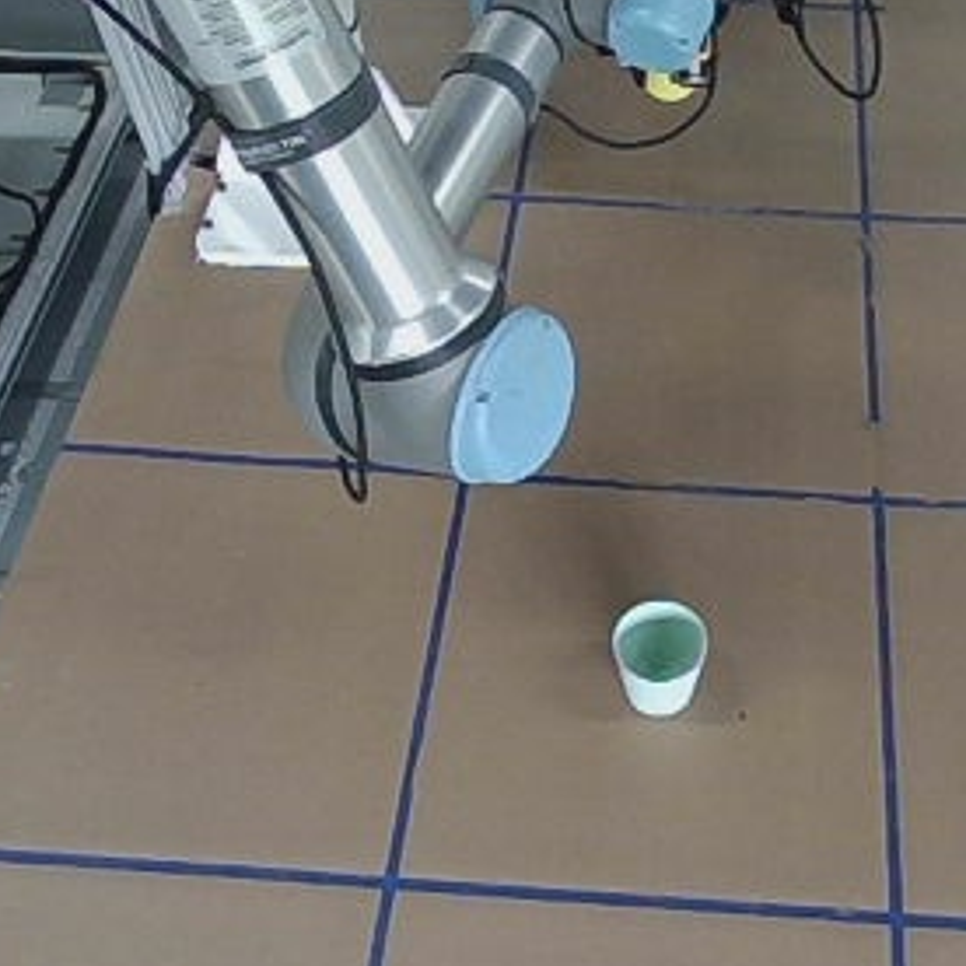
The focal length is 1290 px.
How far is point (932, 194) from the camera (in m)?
1.490
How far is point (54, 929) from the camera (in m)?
1.003
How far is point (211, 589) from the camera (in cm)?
118.0
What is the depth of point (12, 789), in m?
1.064
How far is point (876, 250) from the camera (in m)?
1.438
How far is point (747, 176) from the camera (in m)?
1.508
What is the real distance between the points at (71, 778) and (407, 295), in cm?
55.8
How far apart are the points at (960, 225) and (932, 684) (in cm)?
59.1
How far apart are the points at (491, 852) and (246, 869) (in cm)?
19.4
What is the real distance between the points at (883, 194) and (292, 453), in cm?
73.0
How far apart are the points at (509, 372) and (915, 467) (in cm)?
57.0
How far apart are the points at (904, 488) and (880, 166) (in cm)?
46.9
